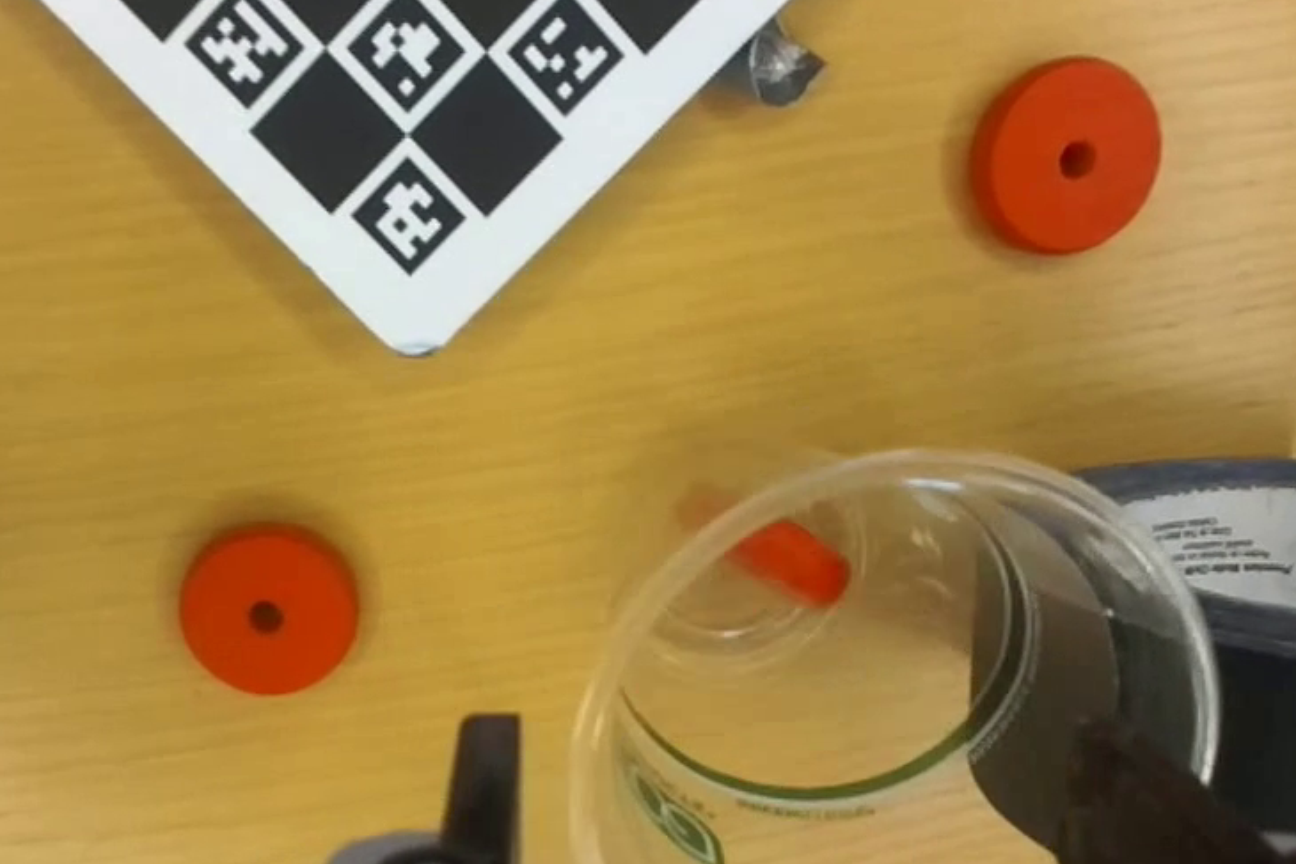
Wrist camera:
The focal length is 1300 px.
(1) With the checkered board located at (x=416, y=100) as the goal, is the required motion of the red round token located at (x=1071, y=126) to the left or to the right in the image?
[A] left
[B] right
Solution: A
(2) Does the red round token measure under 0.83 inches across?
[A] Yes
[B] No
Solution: B
